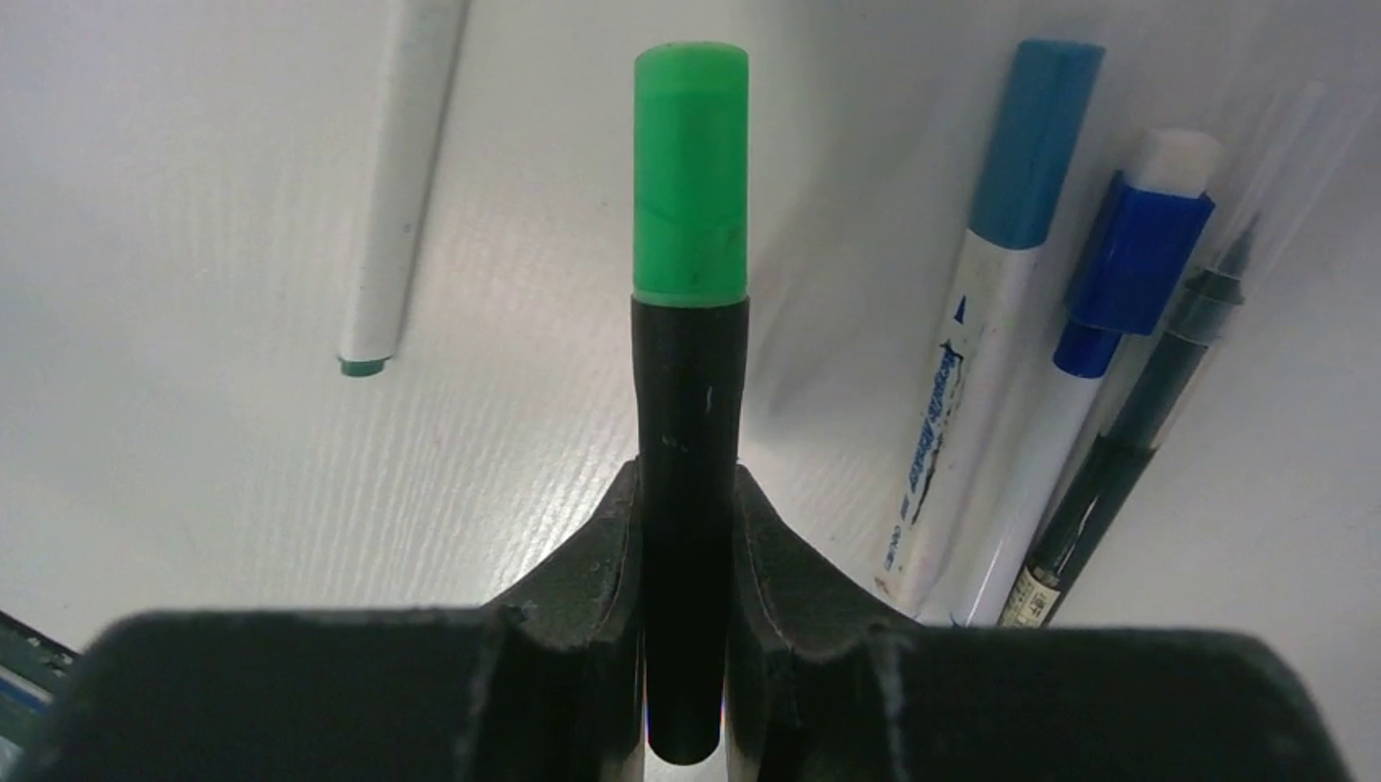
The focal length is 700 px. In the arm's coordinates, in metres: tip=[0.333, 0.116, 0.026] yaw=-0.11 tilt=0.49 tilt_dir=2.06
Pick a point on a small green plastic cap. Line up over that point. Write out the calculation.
Small green plastic cap: pixel (688, 74)
Where the gripper would land: (706, 437)
Gap right in the image ≈ 0.009 m, ignoring height (the point only appears left of the landing spot because of the viewpoint)
Gap up in the image ≈ 0.080 m
Image right, in the arm's axes = (cos(yaw), sin(yaw)) = (cos(-0.11), sin(-0.11)) = (0.994, -0.110)
Image up, in the arm's axes = (-sin(yaw), cos(yaw)) = (0.110, 0.994)
Move = gap right · image right + gap up · image up = 0.009 · (0.994, -0.110) + 0.080 · (0.110, 0.994) = (0.018, 0.079) m
Goal = tip + move = (0.333, 0.116) + (0.018, 0.079) = (0.351, 0.195) m
Distance to move = √(0.018² + 0.079²) = 0.081 m
Lined up to begin with (within 0.02 m)? 0.081 ≥ 0.02, so no
